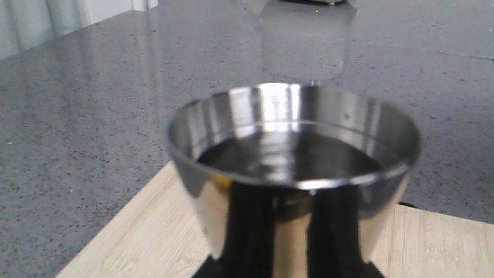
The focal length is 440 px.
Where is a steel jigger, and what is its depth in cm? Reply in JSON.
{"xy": [292, 169], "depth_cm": 10.1}
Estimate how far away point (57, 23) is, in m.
0.668
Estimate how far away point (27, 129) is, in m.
0.417
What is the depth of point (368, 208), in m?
0.070
